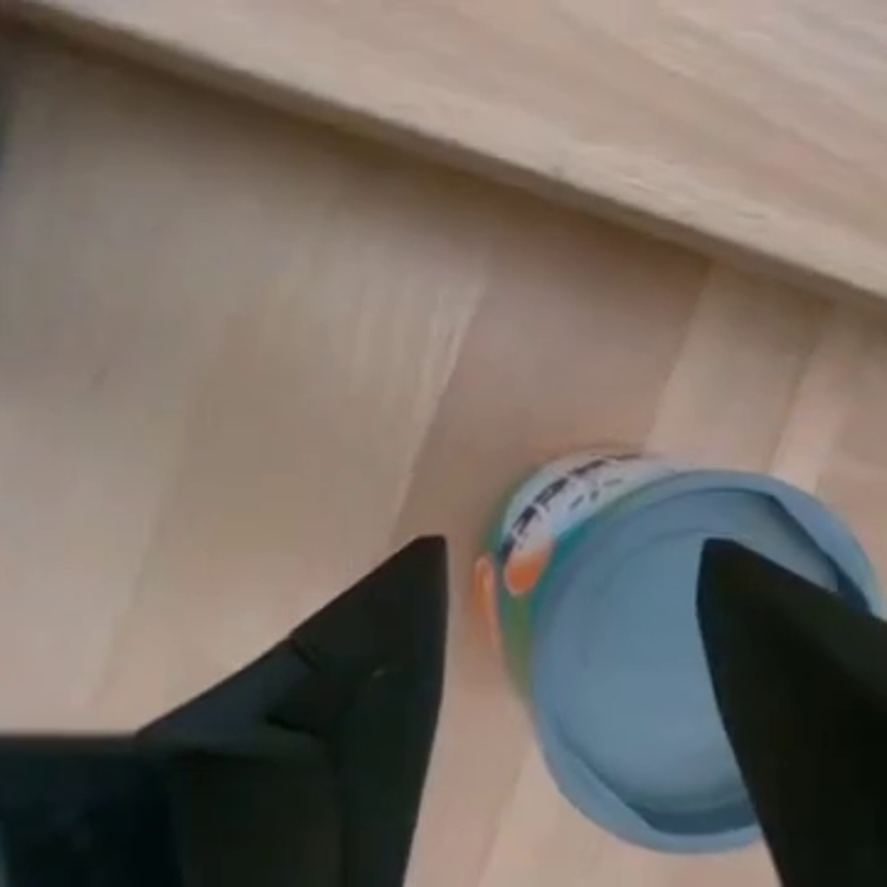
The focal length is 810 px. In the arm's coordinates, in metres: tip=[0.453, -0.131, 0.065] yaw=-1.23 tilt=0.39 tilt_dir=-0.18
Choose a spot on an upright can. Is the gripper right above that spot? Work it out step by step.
Upright can: at (656, 644)
Going straight down, the gripper lands at: (531, 552)
Error right in the image ≈ 0.022 m
Error up in the image ≈ -0.016 m
Image right, in the arm's axes = (cos(yaw), sin(yaw)) = (cos(-1.23), sin(-1.23)) = (0.334, -0.942)
Image up, in the arm's axes = (-sin(yaw), cos(yaw)) = (0.942, 0.334)
Move = error right * image right + error up * image up = 0.022 * (0.334, -0.942) + (-0.016) * (0.942, 0.334) = (-0.008, -0.026) m
New position = tip + move = (0.453, -0.131) + (-0.008, -0.026) = (0.445, -0.157) m
Distance to move = sqrt((-0.008)^2 + (-0.026)^2) = 0.027 m
Lined up (within 0.02 m)? 0.027 >= 0.02, so no
